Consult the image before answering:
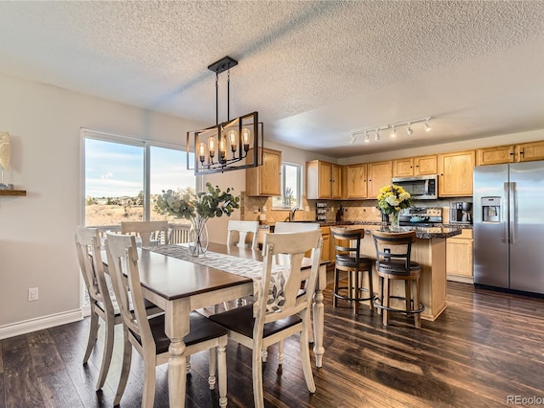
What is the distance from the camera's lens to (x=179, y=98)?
3247 millimetres

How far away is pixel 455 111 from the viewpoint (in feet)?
12.3

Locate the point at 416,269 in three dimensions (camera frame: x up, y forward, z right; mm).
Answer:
(-666, 3003, 1457)

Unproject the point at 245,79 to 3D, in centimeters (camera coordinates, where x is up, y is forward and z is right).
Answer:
(119, 279, -26)

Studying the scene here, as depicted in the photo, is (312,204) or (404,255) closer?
(404,255)

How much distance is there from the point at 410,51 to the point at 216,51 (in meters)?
1.51

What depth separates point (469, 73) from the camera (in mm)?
2688

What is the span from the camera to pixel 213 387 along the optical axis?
1920 millimetres

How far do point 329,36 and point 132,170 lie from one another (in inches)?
108

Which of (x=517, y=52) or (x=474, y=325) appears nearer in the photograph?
(x=517, y=52)

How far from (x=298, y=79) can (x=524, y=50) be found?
1766mm

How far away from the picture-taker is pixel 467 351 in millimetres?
2457

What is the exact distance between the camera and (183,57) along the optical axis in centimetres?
235

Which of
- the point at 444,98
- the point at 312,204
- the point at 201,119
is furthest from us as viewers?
the point at 312,204

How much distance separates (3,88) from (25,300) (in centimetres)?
202

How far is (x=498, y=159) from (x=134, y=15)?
17.9 ft

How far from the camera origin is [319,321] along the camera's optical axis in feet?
7.16

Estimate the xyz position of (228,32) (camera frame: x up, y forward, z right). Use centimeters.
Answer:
(120, 202, -31)

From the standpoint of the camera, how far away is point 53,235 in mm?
2905

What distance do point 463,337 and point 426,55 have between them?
250 centimetres

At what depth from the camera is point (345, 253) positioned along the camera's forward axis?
4019 mm

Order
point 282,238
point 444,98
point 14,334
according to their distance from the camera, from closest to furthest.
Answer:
point 282,238 < point 14,334 < point 444,98
